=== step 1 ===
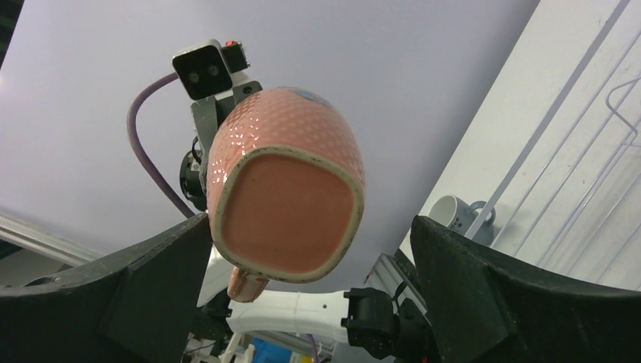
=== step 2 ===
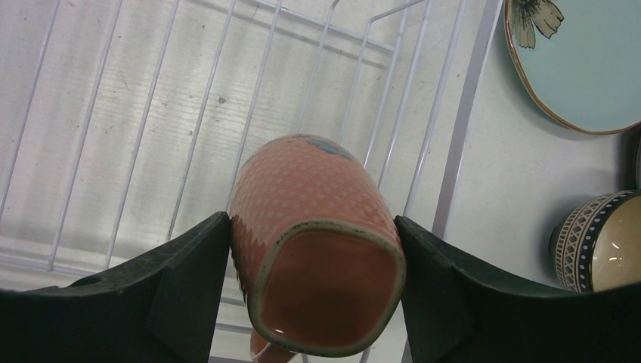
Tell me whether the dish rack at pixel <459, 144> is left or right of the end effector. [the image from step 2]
Right
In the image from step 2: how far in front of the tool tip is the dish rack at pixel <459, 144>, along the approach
26 mm
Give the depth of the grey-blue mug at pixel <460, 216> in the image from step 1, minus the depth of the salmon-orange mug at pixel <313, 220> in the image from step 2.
385 mm
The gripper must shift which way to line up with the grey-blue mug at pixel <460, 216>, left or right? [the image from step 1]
Right
